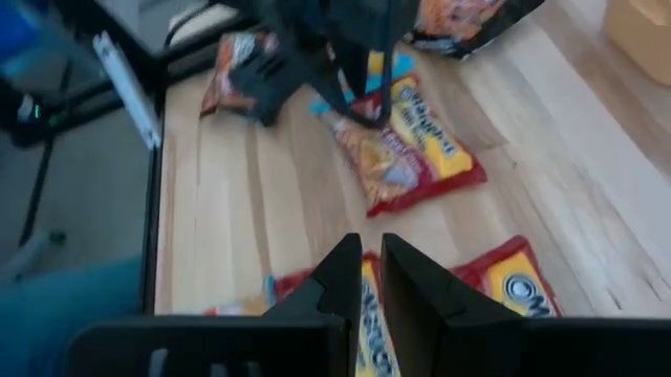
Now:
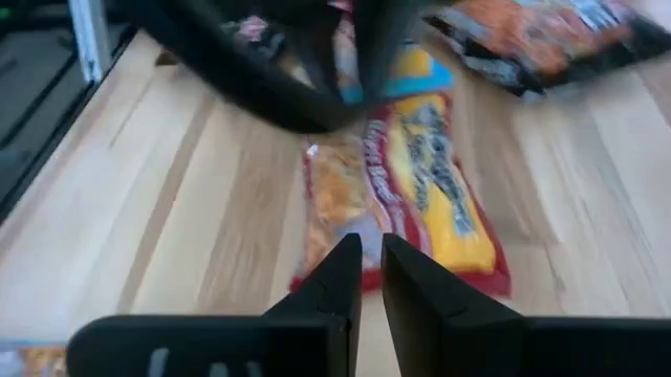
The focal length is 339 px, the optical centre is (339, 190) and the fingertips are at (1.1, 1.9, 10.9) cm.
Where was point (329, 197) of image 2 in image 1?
[369, 160]
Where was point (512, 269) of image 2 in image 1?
[484, 165]
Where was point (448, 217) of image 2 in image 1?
[439, 149]
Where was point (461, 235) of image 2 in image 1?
[450, 156]
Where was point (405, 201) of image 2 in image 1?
[413, 149]
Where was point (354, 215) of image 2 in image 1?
[388, 165]
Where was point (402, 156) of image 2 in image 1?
[401, 124]
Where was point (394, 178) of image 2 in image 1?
[402, 138]
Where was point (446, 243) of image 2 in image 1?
[442, 164]
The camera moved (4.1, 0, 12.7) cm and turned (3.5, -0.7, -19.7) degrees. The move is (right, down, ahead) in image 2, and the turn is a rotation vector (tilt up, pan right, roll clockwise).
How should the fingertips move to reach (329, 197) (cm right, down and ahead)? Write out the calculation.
Same point in image 1: (369, 160)
Lens distortion: small
Corrected for the turn = (369, 160) rotated by (-3.5, 0.7, 19.7) degrees = (378, 193)
Parallax in x = 378 − 329 = 49 px
Pixels from centre = 378 − 339 = 39 px
Depth = (focal length × move right − pixels from centre × move ahead) / parallax = (339 × 4.1 − 39 × 12.7) / 49 = (1389.9 − 495.3) / 49 = 894.6 / 49 = 18.3 cm
Right of the camera = (x − centre x) × depth / focal length = (329 − 339) × 18.3 / 339 = -0.5 cm
Down from the camera = (y − centre y) × depth / focal length = (197 − 190) × 18.3 / 339 = 0.4 cm
From the fingertips = (right, down, depth) − fingertips = (-0.5, 0.4, 18.3) − (1.1, 1.9, 10.9) = (-1.6, -1.5, 7.4) cm
Would the fingertips close on that exact spot? no
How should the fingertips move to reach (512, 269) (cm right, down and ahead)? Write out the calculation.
Same point in image 1: (484, 165)
Lens distortion: small
Corrected for the turn = (484, 165) rotated by (-3.5, 0.7, 19.7) degrees = (486, 237)
Parallax in y = 237 − 269 = -32 px
Pixels from centre = 237 − 190 = 47 px
Depth = (focal length × move down − pixels from centre × move ahead) / parallax = (339 × 0 − 47 × 12.7) / (-32) = (0 − 596.9) / (-32) = -596.9 / (-32) = 18.7 cm
Right of the camera = (x − centre x) × depth / focal length = (512 − 339) × 18.7 / 339 = 9.5 cm
Down from the camera = (y − centre y) × depth / focal length = (269 − 190) × 18.7 / 339 = 4.4 cm
From the fingertips = (right, down, depth) − fingertips = (9.5, 4.4, 18.7) − (1.1, 1.9, 10.9) = (8.4, 2.5, 7.8) cm
Would the fingertips close on that exact spot? no
